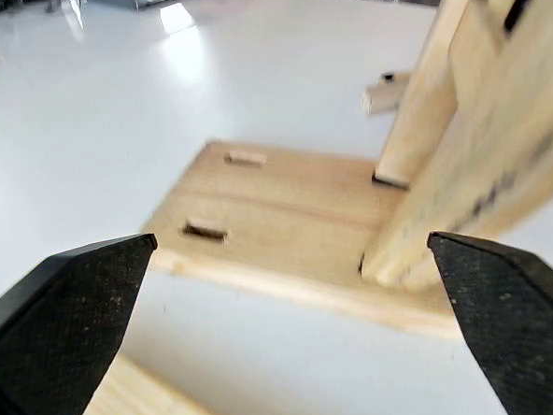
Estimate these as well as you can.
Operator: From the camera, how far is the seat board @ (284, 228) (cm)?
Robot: 22.7
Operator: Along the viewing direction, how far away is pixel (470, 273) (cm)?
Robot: 7.5
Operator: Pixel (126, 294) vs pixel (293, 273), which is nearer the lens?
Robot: pixel (126, 294)
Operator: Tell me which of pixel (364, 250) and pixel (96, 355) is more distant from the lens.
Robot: pixel (364, 250)
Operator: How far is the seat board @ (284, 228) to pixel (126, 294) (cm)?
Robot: 15.4
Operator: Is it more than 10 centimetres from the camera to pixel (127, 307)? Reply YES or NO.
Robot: NO
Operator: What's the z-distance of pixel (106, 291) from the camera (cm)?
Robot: 7.3
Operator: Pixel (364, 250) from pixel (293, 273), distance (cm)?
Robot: 5.5
